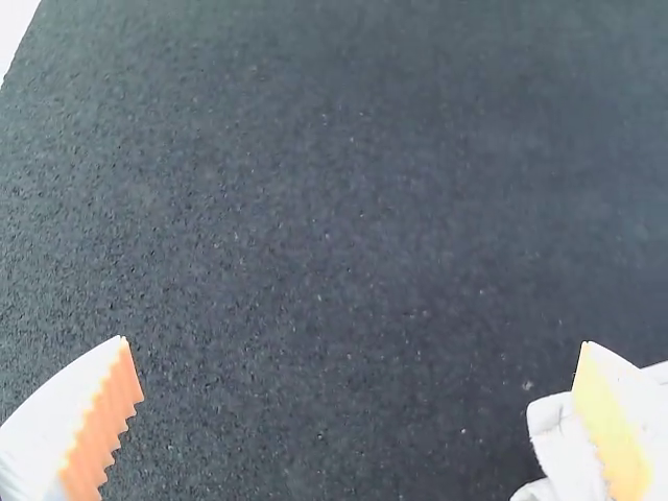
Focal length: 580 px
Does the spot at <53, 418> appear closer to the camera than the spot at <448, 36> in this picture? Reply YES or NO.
YES.
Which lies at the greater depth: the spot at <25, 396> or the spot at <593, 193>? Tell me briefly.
the spot at <593, 193>
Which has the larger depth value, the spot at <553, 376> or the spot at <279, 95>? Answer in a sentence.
The spot at <279, 95> is further away.
